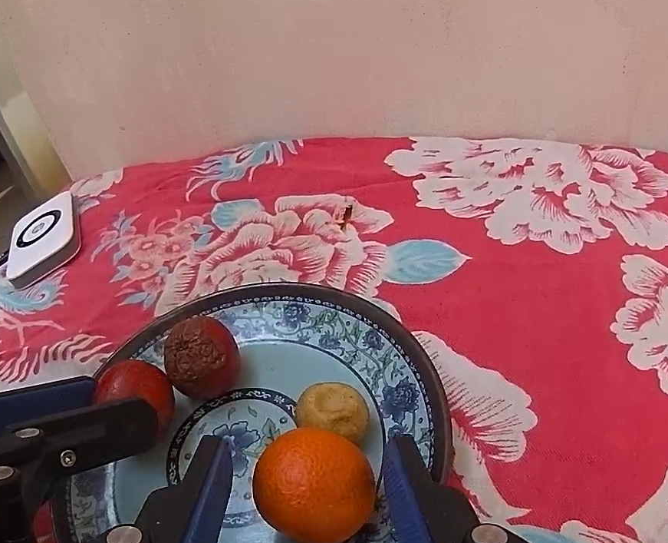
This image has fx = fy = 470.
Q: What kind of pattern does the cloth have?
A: It has large pink and white flowers with some light blue leaves on a red background.
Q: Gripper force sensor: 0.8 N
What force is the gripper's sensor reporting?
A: 0.8 N
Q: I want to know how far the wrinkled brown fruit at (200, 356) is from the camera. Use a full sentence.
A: The wrinkled brown fruit at (200, 356) appears at a camera distance of 16.1 cm.
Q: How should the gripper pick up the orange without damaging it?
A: Close the fingers gently around its sides and squeeze just enough to lift it without bruising the peel.
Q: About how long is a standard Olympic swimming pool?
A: 50 metres
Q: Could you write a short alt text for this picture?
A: A robot gripper reaches toward an orange on a plate of fruit set on a red floral cloth.
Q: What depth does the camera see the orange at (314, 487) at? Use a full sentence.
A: From the viewpoint of this photo, the orange at (314, 487) is 11.0 cm away.
